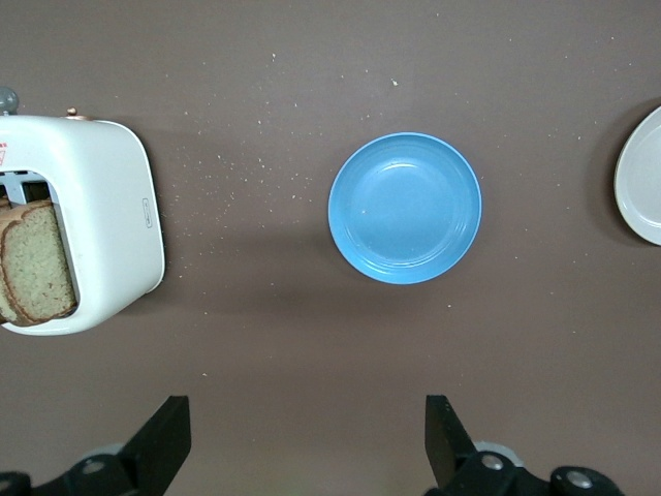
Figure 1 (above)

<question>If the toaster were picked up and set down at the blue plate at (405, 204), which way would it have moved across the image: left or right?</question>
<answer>right</answer>
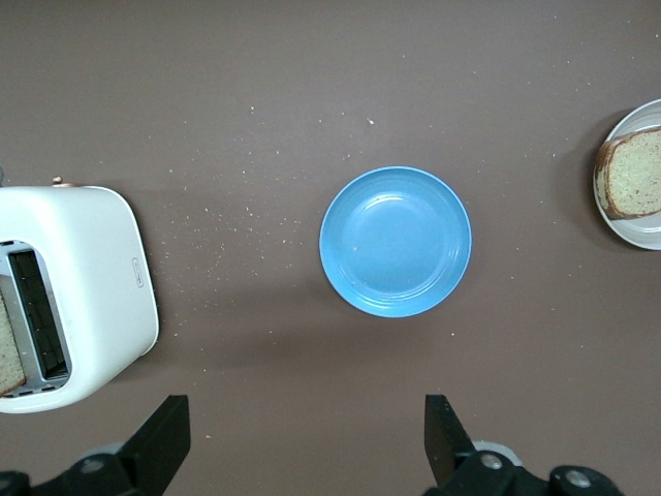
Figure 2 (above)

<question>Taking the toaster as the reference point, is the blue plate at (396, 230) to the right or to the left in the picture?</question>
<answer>right</answer>
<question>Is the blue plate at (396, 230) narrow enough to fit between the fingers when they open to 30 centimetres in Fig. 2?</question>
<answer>yes</answer>
